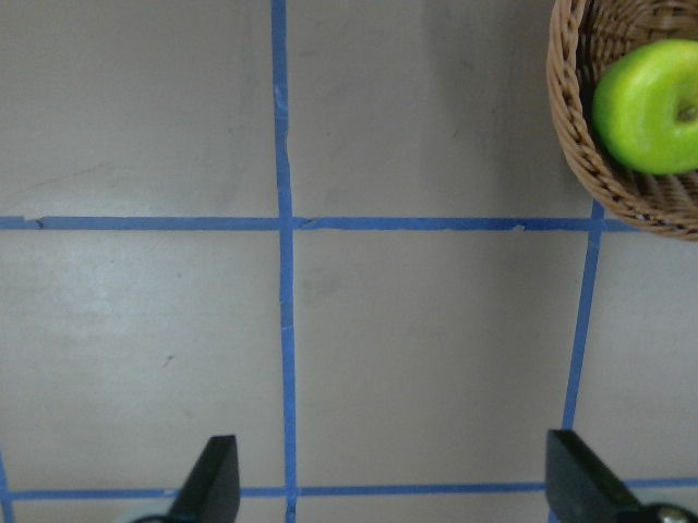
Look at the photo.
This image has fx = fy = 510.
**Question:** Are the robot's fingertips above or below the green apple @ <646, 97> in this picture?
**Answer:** below

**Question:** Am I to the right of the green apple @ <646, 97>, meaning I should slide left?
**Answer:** nope

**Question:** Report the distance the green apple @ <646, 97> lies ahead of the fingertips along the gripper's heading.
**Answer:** 6 in

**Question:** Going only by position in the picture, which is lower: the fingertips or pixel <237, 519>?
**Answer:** pixel <237, 519>

